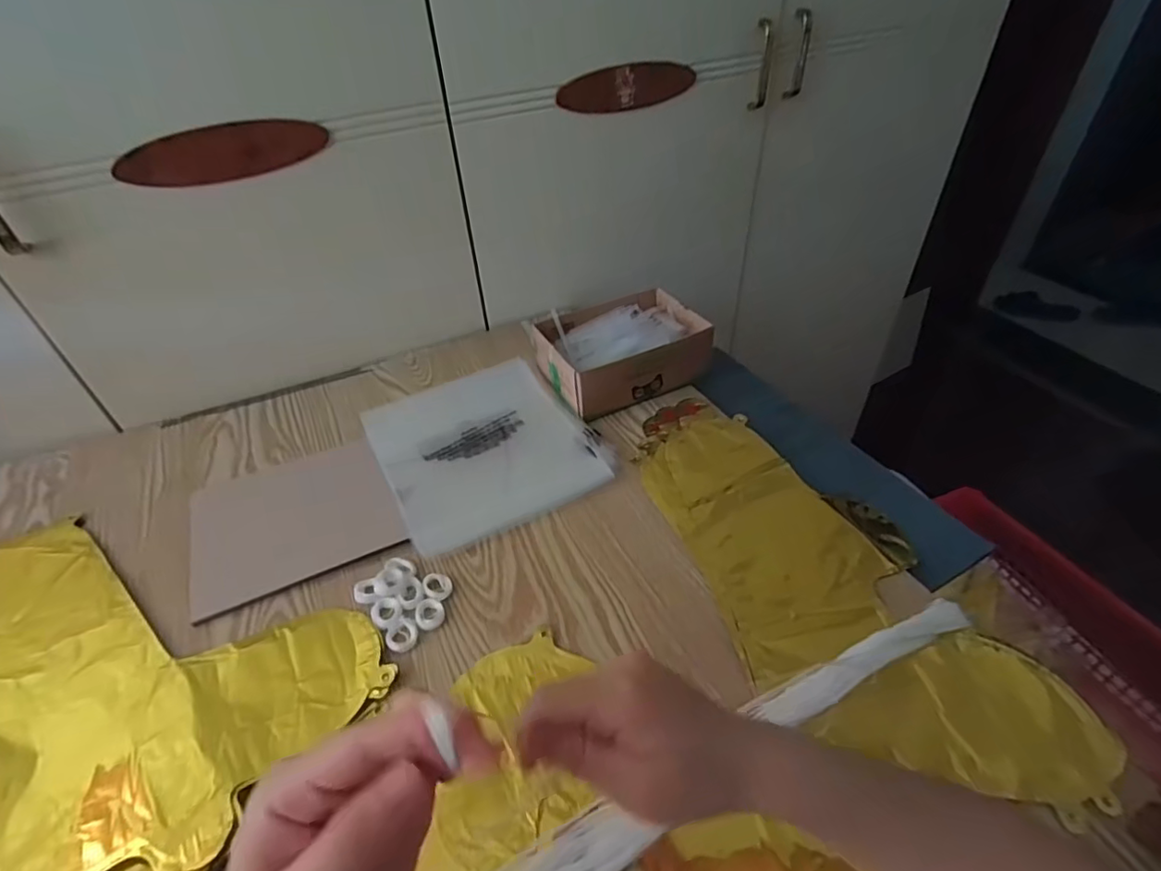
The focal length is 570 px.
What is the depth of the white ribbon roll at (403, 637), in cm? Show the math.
Edges: (401, 617), (401, 653)
Actual span ≈ 3.0 cm
Apparent span = 653 − 617 = 36 px
Distance = focal length × actual span ÷ apparent span = 570 × 3.0 ÷ 36 = 47.5 cm
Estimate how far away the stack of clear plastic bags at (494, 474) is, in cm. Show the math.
Edges: (397, 504), (582, 424)
Actual span ≈ 21.7 cm
Apparent span = √((582 − 397)² + (504 − 424)²) = 202 px
Distance = focal length × actual span ÷ apparent span = 570 × 21.7 ÷ 202 = 61.2 cm
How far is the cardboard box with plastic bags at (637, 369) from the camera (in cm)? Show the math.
Edges: (542, 376), (713, 324)
Actual span ≈ 21.3 cm
Apparent span = √((713 − 542)² + (376 − 324)²) = 179 px
Distance = focal length × actual span ÷ apparent span = 570 × 21.3 ÷ 179 = 67.8 cm
